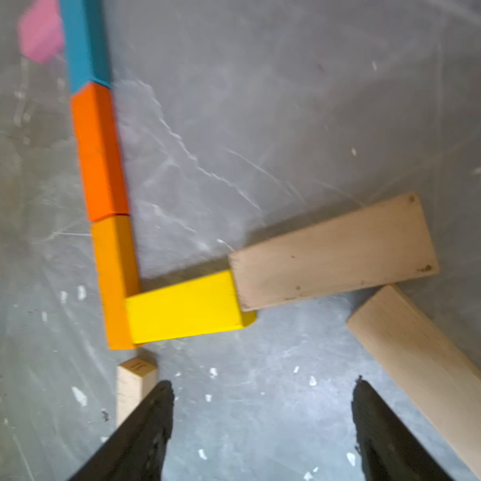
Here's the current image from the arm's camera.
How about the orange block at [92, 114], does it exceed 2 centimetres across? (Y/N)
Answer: Y.
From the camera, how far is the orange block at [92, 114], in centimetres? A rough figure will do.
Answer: 19
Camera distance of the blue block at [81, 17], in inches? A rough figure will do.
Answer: 7
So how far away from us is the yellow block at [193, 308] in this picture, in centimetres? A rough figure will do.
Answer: 16
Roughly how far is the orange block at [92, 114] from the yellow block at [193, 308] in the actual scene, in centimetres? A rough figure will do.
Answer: 15
